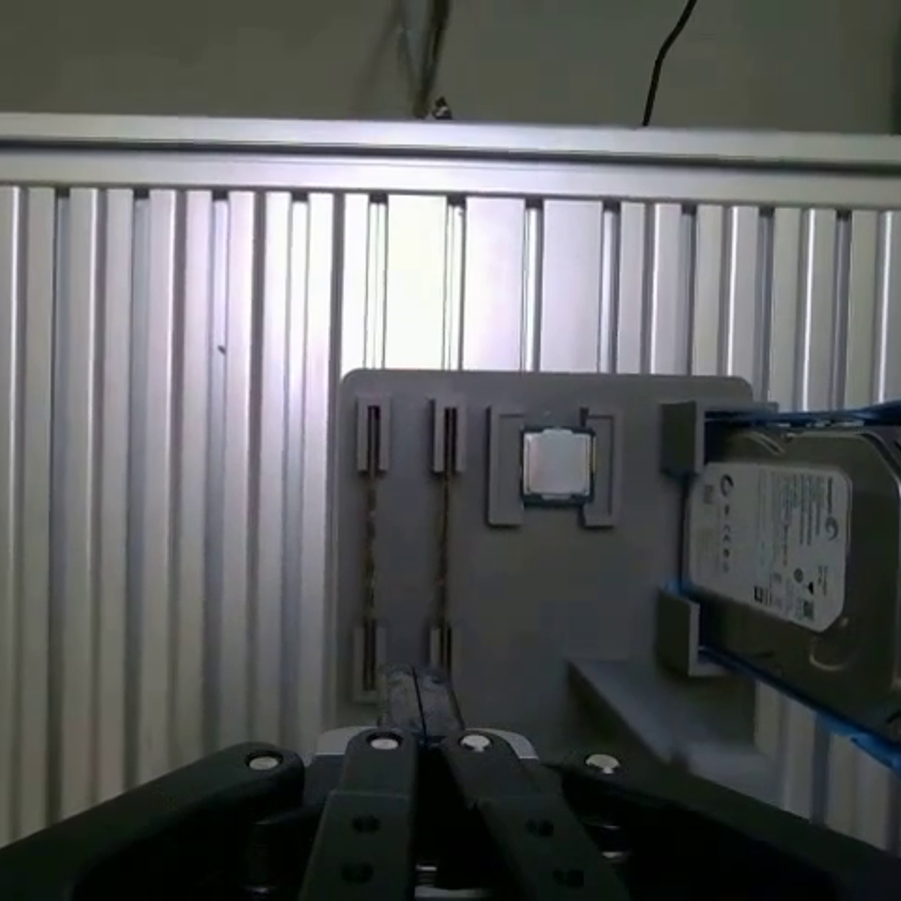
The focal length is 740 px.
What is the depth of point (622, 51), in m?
1.022
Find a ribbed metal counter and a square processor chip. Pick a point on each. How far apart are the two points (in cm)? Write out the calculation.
Ribbed metal counter: pixel (134, 468), depth ≈ 37.4 cm
Square processor chip: pixel (558, 460), depth ≈ 35.6 cm
Difference across the image ≈ 20.9 cm
Depth difference = 37.4 - 35.6 = 1.8 cm
Distance = sqrt(difference across the image^2 + depth difference^2) = sqrt(20.9^2 + 1.8^2) = 21.0 cm
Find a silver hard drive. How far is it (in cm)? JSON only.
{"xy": [781, 543], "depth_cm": 28.5}
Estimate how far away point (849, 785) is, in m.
0.381
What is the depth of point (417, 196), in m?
0.372
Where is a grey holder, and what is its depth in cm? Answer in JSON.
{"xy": [509, 599], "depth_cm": 36.9}
